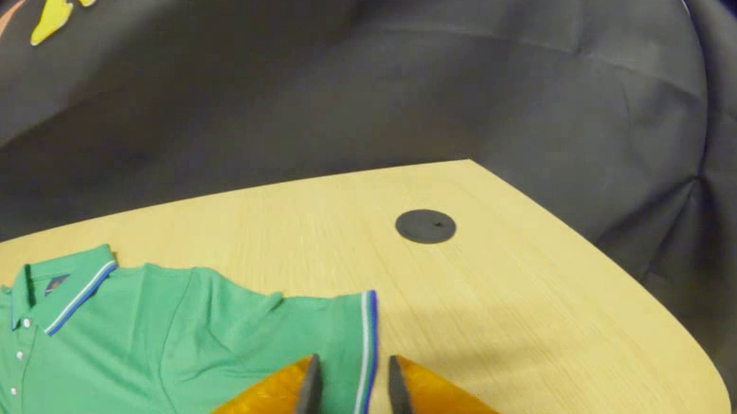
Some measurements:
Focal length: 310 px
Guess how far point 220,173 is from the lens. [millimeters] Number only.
368
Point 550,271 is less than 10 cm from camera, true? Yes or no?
no
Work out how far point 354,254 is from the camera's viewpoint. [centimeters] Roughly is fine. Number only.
24
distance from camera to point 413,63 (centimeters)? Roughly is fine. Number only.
32
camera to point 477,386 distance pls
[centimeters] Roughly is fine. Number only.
13
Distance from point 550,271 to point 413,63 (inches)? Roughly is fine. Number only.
11
